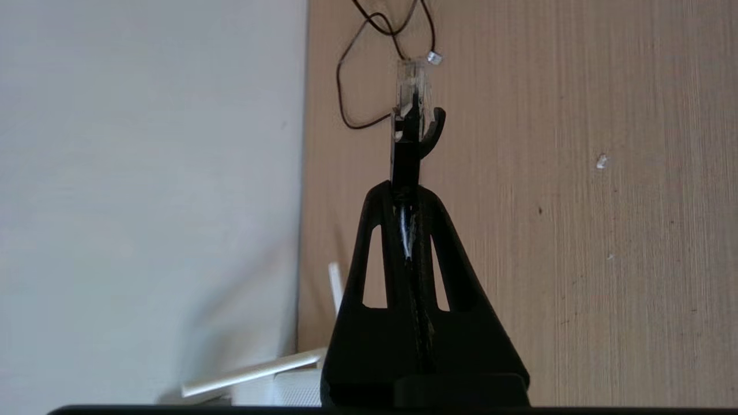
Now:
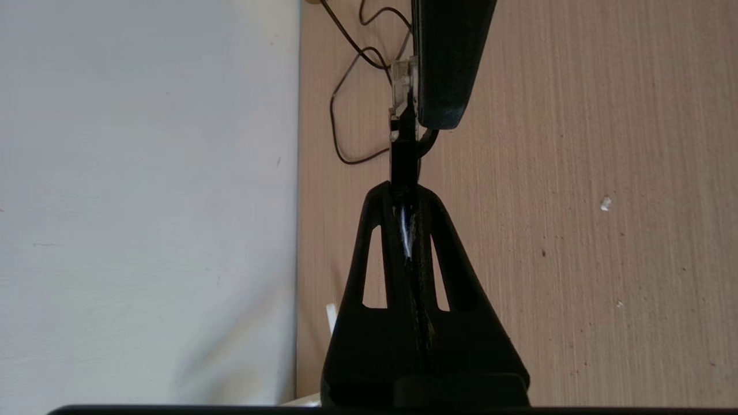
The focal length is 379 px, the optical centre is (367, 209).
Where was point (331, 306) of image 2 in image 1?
[333, 266]
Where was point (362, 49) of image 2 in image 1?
[369, 15]
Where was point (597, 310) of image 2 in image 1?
[588, 263]
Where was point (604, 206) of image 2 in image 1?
[600, 164]
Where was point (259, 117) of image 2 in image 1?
[267, 81]
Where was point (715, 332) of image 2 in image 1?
[698, 279]
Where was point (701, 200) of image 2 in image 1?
[692, 156]
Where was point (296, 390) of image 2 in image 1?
[298, 346]
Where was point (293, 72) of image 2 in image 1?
[301, 39]
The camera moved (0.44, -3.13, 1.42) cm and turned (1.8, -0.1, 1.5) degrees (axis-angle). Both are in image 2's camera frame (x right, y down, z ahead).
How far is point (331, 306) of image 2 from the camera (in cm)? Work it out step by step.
In image 1: (333, 266)
Lens distortion: small
Without the rotation = (333, 266) rotated by (-1.8, 0.1, -1.5) degrees = (335, 279)
Disparity in y = 279 - 306 = -27 px
Pixels from centre = 279 - 209 = 70 px
Depth = (focal length · move down - pixels from centre · move ahead) / disparity = (379 · (-3.13) - 70 · 1.42) / (-27) = (-1186.27 - 99.4) / (-27) = -1285.67 / (-27) = 47.6 cm
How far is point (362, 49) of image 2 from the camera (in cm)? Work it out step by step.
In image 1: (369, 15)
Lens distortion: small
Without the rotation = (369, 15) rotated by (-1.8, 0.1, -1.5) degrees = (365, 30)
Disparity in y = 30 - 49 = -19 px
Pixels from centre = 30 - 209 = -179 px
Depth = (focal length · move down - pixels from centre · move ahead) / disparity = (379 · (-3.13) - (-179) · 1.42) / (-19) = (-1186.27 - (-254.18)) / (-19) = -932.09 / (-19) = 49.1 cm
